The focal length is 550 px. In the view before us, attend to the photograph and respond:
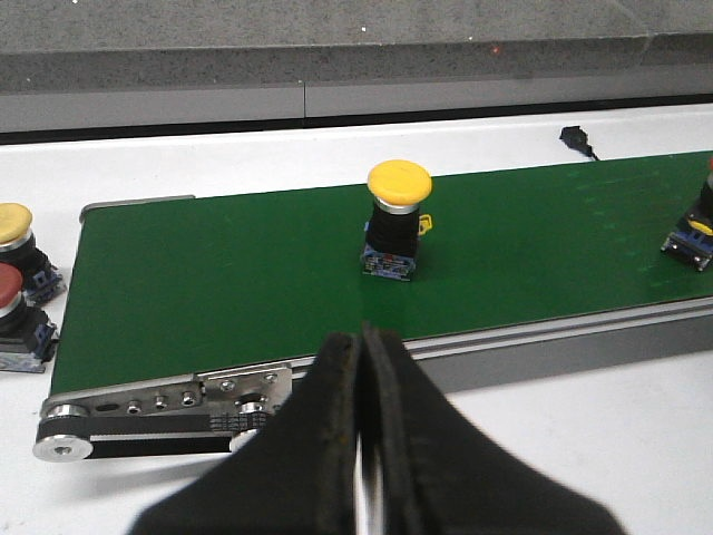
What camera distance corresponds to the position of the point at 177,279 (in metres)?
0.358

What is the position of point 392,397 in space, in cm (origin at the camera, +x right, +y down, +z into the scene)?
(0.5, 2.3, 8.4)

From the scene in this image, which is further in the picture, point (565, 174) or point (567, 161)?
point (567, 161)

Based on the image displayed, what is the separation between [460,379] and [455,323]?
0.186 feet

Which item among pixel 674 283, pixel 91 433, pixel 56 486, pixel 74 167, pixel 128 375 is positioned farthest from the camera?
pixel 74 167

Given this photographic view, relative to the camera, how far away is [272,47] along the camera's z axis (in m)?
0.531

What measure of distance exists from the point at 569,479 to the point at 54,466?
32.2cm

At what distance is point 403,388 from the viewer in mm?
86

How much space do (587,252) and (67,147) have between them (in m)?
0.490

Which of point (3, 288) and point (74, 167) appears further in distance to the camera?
point (74, 167)

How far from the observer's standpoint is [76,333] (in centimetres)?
32.4

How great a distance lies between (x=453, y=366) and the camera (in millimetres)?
364

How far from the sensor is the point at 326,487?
0.198 ft

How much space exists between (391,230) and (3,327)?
9.84 inches

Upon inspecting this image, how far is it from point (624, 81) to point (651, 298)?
14.52 inches

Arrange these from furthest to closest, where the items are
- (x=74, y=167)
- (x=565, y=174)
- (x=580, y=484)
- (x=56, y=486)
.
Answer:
(x=74, y=167) > (x=565, y=174) > (x=580, y=484) > (x=56, y=486)

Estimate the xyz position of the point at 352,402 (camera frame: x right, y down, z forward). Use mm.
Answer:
(-1, 25, 88)

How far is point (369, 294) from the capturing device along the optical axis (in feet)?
1.176

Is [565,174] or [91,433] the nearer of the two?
[91,433]

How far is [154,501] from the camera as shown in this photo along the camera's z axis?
1.079 feet

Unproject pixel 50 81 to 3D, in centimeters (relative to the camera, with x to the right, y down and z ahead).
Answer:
(-28.6, -15.2, 51.6)

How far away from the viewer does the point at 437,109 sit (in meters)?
0.626

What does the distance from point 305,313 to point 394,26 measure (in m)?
0.371
